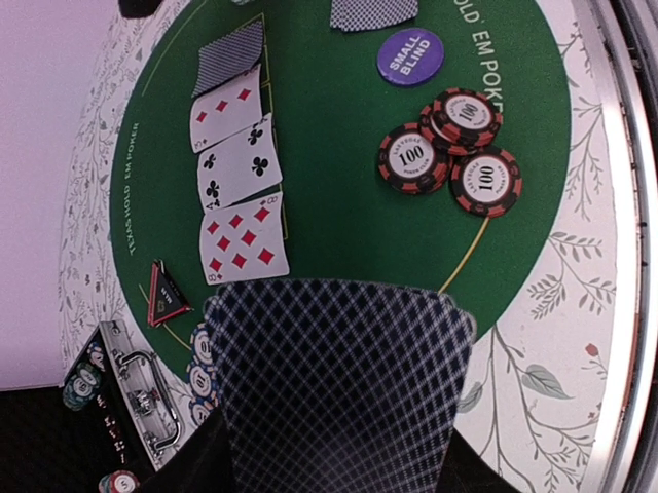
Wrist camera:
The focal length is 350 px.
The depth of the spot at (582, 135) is 6.1 inches.
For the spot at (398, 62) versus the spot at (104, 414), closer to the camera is the spot at (398, 62).
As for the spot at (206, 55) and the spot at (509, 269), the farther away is the spot at (206, 55).
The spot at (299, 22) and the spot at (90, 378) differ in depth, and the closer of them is the spot at (299, 22).
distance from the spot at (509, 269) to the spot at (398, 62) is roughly 5.8 inches
